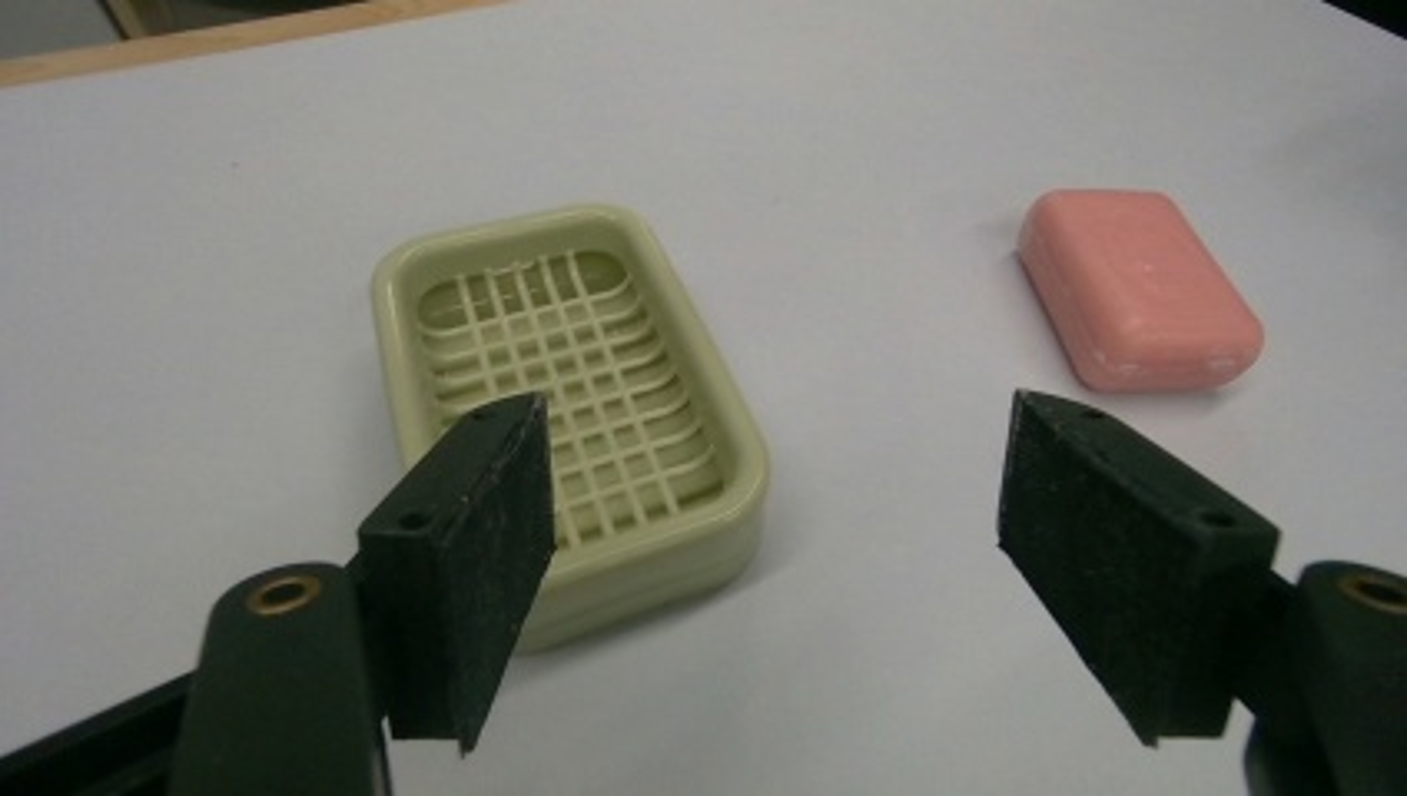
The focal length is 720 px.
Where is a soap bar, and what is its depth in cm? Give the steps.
Location: (1139, 286)
Endpoints: (1088, 191), (1189, 393)
Apparent span = √((1189 - 1088)² + (393 - 191)²) = 226 px
Real span ≈ 7.9 cm
Depth = focal length · real span / apparent span = 720 · 7.9 / 226 = 25.2 cm
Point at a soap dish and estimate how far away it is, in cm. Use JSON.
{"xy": [572, 399], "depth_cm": 20.8}
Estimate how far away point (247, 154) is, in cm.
28.4
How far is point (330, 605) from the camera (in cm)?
6.5
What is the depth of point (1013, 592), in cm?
19.4
